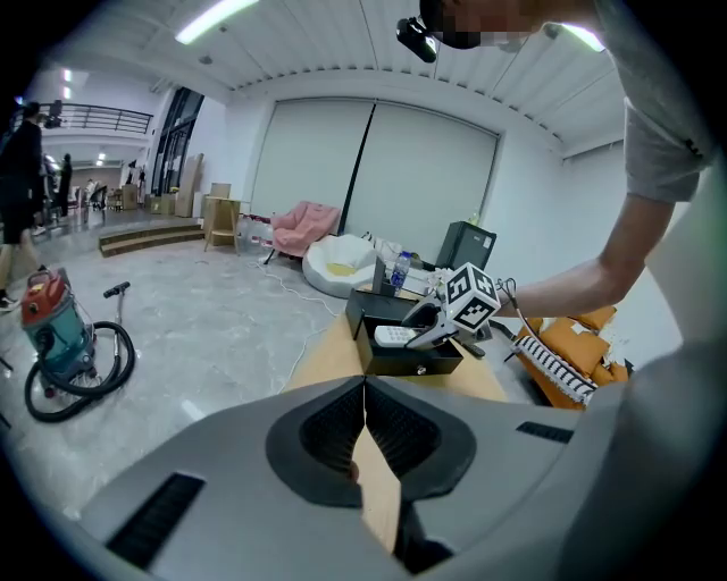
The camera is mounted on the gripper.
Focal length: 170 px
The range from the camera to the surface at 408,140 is 177.0 centimetres.
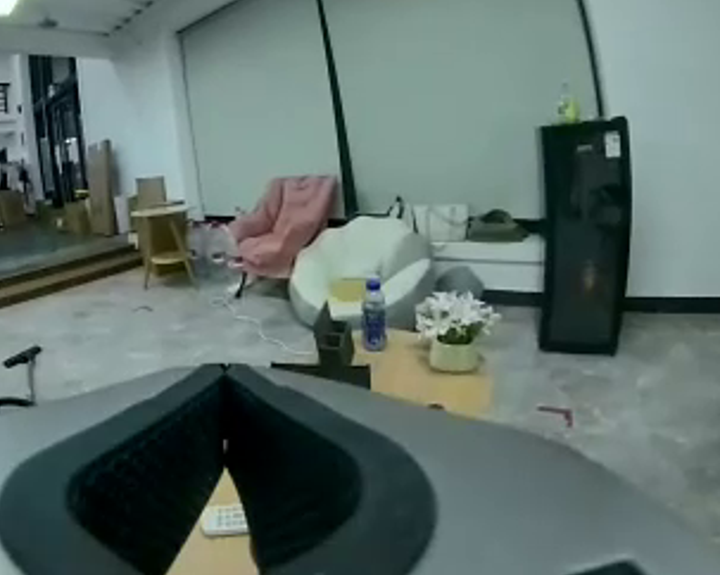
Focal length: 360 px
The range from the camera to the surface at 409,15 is 209.1 centimetres.
